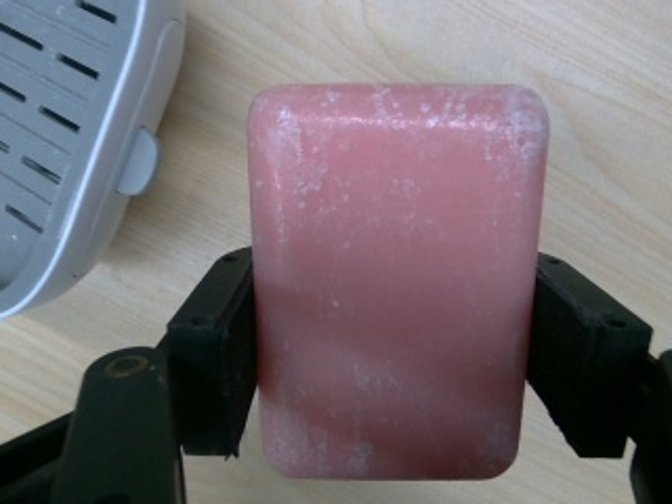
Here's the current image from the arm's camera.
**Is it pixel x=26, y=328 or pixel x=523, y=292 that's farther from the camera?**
Pixel x=26, y=328

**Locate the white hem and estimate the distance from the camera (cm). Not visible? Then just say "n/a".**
n/a

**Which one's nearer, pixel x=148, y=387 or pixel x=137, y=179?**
Pixel x=148, y=387

